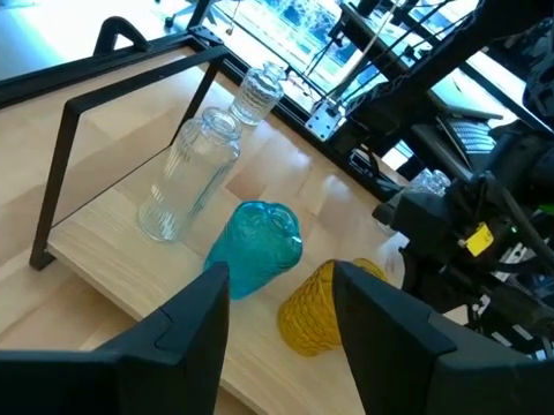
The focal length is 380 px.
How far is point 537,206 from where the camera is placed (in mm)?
338

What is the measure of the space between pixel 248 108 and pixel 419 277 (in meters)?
0.426

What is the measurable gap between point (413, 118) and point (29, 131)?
0.947m

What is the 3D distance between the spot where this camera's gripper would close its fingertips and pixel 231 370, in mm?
232

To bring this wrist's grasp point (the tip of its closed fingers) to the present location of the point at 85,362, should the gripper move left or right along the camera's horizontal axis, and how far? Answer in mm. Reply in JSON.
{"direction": "left", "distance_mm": 19}

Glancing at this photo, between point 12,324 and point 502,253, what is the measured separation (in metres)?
0.411

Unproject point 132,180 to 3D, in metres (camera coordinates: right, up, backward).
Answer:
(-0.151, 0.028, -0.377)

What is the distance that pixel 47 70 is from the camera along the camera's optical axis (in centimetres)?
44.3

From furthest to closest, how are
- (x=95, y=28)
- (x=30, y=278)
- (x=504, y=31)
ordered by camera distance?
(x=95, y=28) → (x=504, y=31) → (x=30, y=278)

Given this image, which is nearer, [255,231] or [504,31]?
[255,231]

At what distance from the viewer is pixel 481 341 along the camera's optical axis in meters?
0.065

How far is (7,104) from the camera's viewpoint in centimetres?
38.9

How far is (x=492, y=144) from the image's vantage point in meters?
1.253

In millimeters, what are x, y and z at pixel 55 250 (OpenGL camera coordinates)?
(-179, -35, -286)

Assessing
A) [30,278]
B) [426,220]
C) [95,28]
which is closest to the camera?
[30,278]

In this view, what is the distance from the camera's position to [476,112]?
122.2 cm

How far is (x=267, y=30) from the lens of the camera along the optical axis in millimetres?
3207

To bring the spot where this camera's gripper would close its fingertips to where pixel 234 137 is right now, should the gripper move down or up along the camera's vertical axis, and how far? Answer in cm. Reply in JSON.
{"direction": "up", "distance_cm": 7.5}

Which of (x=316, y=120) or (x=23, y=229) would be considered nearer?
(x=23, y=229)

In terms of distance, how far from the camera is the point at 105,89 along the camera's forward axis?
8.87 inches

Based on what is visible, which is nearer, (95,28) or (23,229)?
(23,229)

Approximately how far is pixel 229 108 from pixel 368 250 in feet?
1.133

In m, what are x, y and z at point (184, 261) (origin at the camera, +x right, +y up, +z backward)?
(-0.089, -0.051, -0.350)

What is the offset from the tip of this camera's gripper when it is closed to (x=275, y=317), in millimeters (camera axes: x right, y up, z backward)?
(-3, -89, -260)

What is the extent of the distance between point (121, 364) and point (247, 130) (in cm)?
64.0

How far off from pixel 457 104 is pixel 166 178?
3.351 ft

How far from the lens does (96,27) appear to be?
7.319ft
